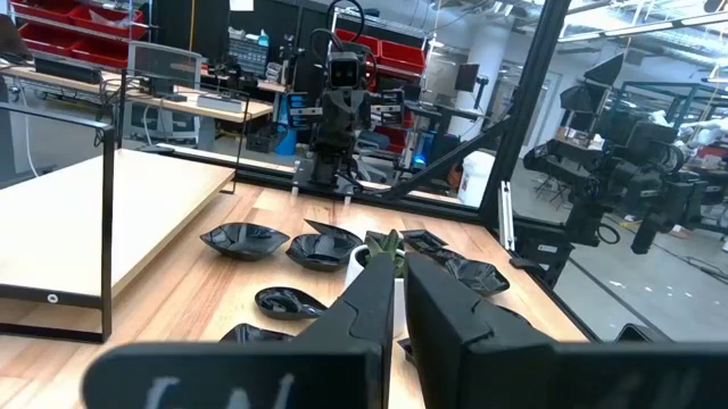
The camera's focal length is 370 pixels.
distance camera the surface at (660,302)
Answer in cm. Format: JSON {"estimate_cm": 254.5}
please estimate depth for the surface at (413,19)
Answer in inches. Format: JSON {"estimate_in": 146.7}
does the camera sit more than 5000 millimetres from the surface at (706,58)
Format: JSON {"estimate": false}
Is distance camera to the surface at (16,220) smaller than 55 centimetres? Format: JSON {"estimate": true}
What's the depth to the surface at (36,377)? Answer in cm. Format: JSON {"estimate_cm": 25.9}
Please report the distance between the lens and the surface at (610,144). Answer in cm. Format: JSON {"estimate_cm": 79.1}
